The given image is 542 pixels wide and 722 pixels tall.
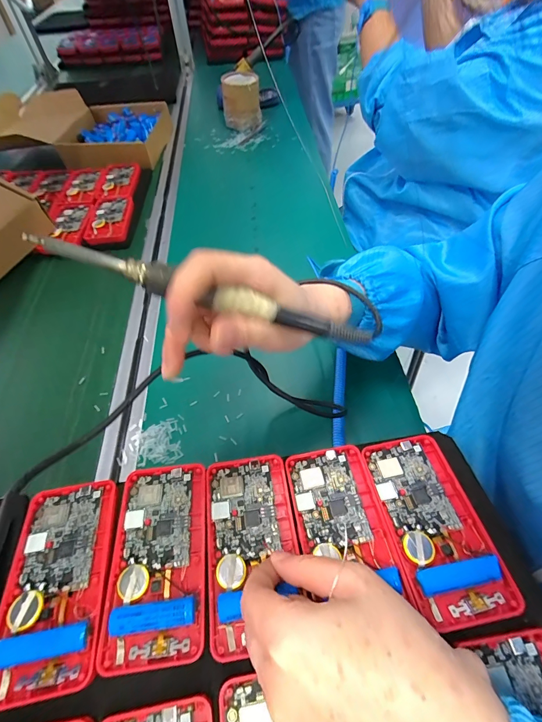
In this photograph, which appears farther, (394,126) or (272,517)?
(394,126)

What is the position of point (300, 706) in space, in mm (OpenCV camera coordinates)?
(12, 143, 137)

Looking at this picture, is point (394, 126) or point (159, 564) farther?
point (394, 126)

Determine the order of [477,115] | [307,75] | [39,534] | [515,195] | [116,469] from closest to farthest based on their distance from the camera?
[39,534] → [515,195] → [116,469] → [477,115] → [307,75]

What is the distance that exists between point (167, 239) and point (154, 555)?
48.9 centimetres

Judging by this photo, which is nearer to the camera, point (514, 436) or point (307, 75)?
point (514, 436)

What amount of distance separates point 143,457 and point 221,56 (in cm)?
129.3

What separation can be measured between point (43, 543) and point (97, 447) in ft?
0.441

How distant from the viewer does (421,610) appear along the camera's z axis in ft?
0.668

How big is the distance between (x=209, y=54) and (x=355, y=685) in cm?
146.1

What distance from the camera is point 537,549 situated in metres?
0.233

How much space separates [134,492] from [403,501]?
20.5 centimetres

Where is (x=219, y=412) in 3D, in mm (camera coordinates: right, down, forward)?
(-57, 57, 370)

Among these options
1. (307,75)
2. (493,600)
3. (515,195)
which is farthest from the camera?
(307,75)

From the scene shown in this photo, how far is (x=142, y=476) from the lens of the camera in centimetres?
26.4

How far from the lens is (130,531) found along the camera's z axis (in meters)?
0.239

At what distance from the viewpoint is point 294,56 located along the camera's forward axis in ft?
3.670

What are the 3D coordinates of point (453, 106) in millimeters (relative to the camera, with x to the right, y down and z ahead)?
(266, -370, 482)

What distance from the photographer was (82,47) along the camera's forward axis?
1094 millimetres

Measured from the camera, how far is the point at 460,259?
1.075 feet

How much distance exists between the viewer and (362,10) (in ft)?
1.722

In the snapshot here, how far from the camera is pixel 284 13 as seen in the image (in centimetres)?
105.4

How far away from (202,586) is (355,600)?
0.346 feet
